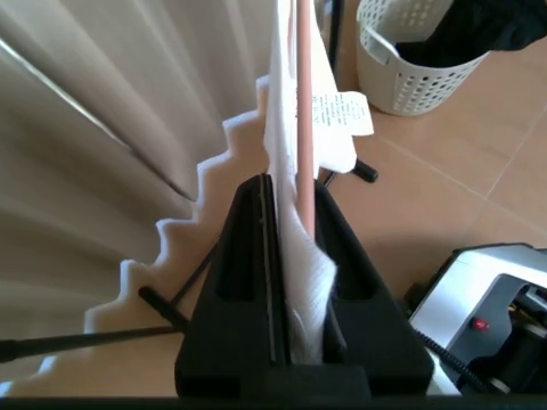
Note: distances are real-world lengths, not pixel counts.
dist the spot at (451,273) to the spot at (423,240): 29.7 cm
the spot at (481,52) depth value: 100.6 cm
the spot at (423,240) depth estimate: 118.8 cm
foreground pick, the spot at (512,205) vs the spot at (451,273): the spot at (451,273)
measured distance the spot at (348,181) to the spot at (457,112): 44.2 cm
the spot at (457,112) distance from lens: 129.4 cm
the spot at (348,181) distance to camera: 126.6 cm
